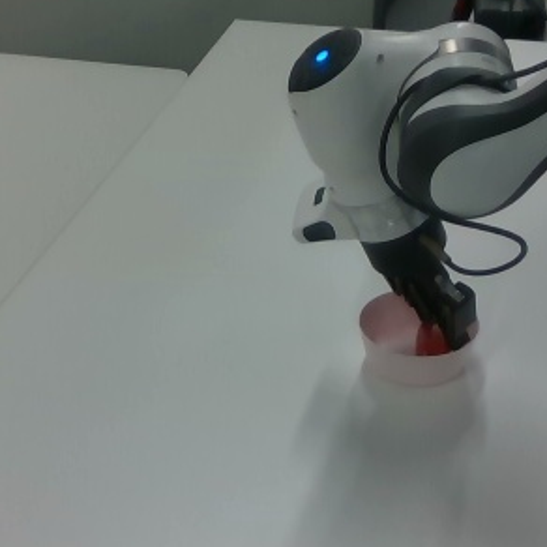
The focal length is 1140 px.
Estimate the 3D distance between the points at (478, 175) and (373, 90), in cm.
12.3
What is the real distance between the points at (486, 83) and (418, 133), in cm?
6.7
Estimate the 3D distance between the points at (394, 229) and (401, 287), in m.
0.12
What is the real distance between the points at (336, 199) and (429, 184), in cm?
14.7
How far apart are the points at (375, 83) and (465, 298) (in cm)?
23.6
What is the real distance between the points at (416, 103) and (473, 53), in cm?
6.3
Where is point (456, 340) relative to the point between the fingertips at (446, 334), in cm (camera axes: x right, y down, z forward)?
-0.1, 0.5, -4.1
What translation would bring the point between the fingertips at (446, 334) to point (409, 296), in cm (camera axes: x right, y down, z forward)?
-4.3, -3.7, -2.4
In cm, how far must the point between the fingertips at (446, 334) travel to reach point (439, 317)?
6.7
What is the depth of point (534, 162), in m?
0.84
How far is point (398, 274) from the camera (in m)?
1.05
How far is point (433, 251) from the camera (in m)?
1.04
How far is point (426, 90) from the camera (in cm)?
88.5
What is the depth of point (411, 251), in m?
1.02
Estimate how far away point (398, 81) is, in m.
0.92
